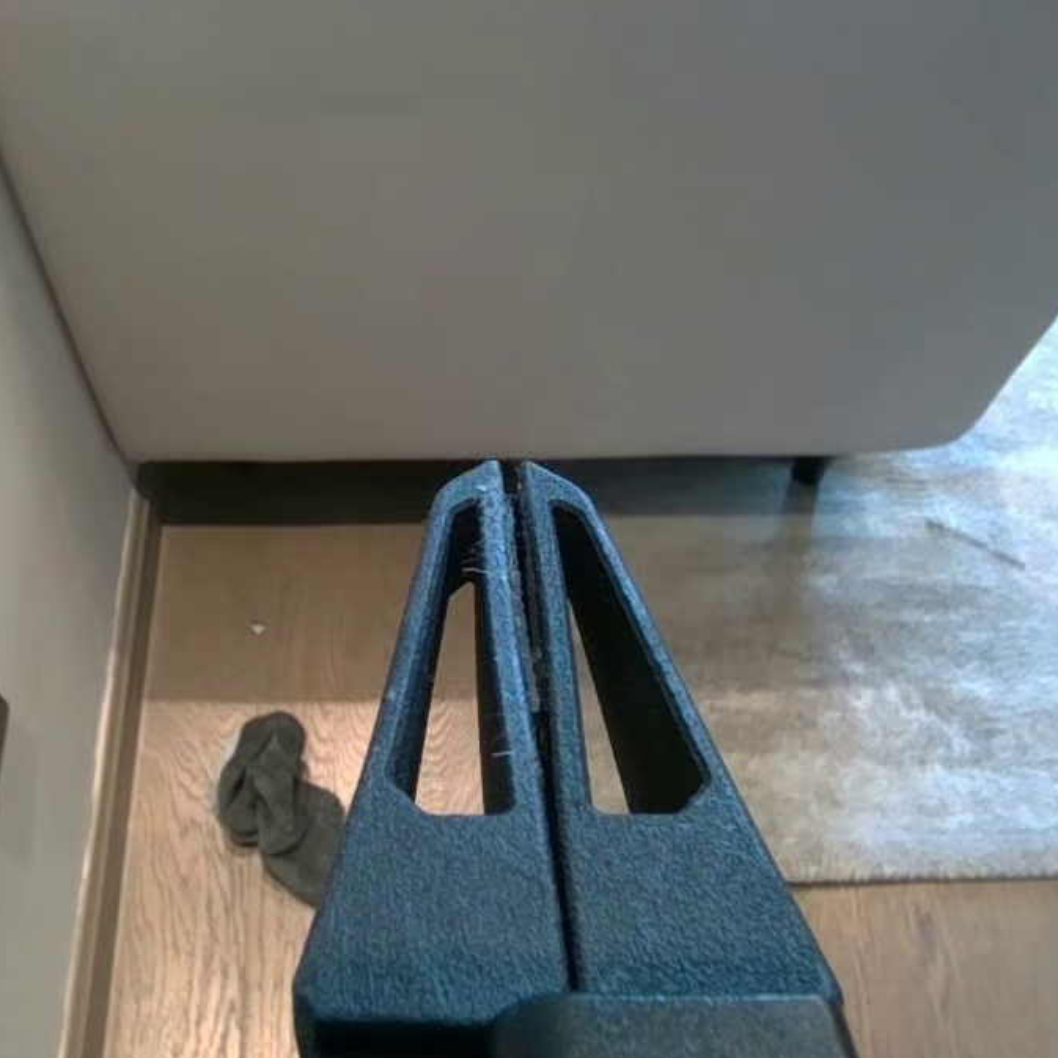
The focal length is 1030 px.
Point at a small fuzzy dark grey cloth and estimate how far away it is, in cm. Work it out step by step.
Location: (277, 811)
Endpoints: (229, 839), (328, 790)
Size in the image = sqrt((328 - 229)^2 + (839 - 790)^2) = 110 px
Physical size: about 10.2 cm
Distance from the camera = focal length * physical size / size in the image = 1030 * 10.2 / 110 = 95.5 cm
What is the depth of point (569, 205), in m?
0.726
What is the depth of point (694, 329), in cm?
84.7
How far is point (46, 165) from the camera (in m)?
0.677
